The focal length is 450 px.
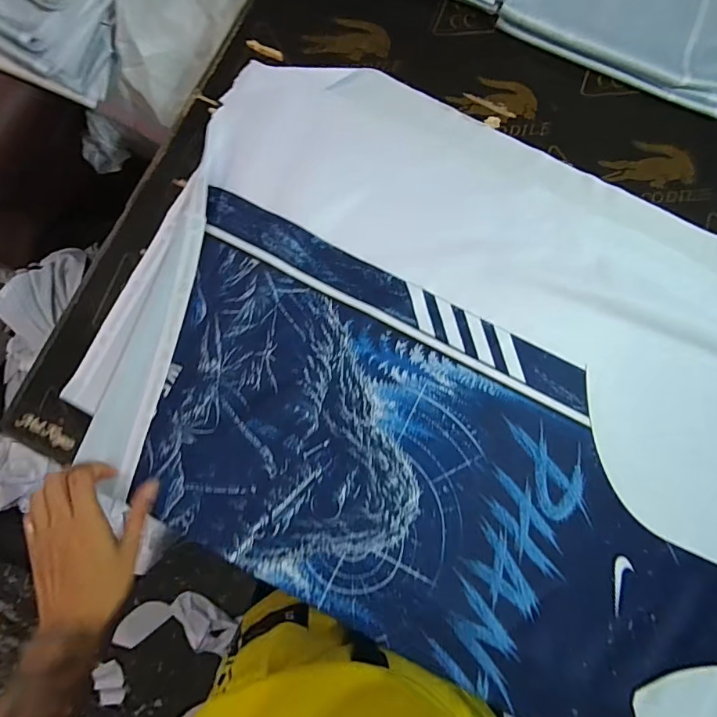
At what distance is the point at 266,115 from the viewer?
498 millimetres

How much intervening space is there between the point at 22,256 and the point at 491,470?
3.115 feet

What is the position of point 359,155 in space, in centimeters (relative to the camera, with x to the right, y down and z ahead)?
(0.1, -24.7, 51.0)

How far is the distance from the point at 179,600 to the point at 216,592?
0.330 ft

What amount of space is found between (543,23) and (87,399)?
2.264ft

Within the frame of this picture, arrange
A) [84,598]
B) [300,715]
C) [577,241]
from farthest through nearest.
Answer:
1. [577,241]
2. [84,598]
3. [300,715]

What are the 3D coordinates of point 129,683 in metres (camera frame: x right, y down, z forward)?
(-0.585, 0.810, 1.255)

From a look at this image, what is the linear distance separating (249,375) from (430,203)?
287mm

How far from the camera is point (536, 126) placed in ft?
1.682

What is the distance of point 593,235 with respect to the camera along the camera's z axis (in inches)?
19.45

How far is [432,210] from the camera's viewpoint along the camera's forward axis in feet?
1.670

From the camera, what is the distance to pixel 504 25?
0.505 metres

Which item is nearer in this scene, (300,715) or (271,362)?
(300,715)

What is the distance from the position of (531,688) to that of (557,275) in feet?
1.365

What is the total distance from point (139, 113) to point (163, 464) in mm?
576

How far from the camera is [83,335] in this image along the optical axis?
50.4 centimetres

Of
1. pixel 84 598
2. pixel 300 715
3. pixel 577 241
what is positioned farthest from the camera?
pixel 577 241

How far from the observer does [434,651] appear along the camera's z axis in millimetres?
498

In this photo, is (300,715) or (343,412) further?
(343,412)

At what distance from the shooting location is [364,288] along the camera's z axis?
505mm

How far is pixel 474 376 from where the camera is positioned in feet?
1.658

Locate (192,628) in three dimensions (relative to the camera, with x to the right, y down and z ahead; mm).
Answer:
(-432, 679, 1256)
